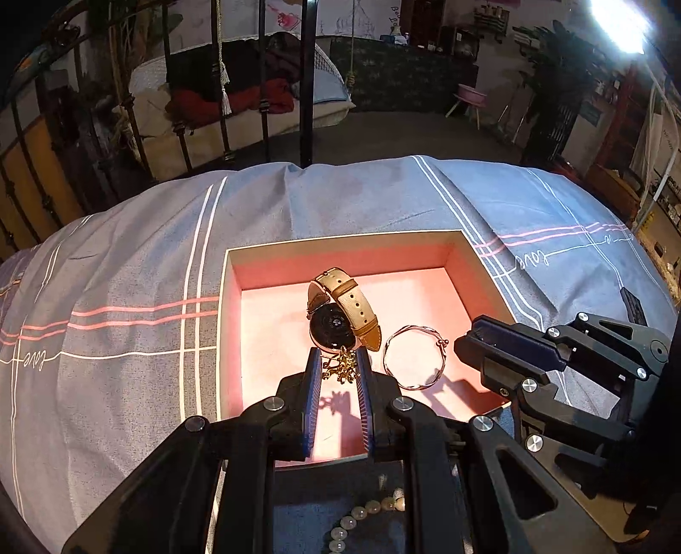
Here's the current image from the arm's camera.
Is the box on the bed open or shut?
The box is open, with its contents showing.

How far does the camera sit from the pink-lined box seen at (x=264, y=324)? Answer in a sentence.
The camera is 0.199 m from the pink-lined box seen at (x=264, y=324).

What's the depth of point (x=304, y=394) in this frame? Answer in a sentence.
It's about 0.087 m away.

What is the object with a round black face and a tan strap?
It is a wristwatch.

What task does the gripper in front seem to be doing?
It seems to be picking up or putting down a small gold ornament at the box.

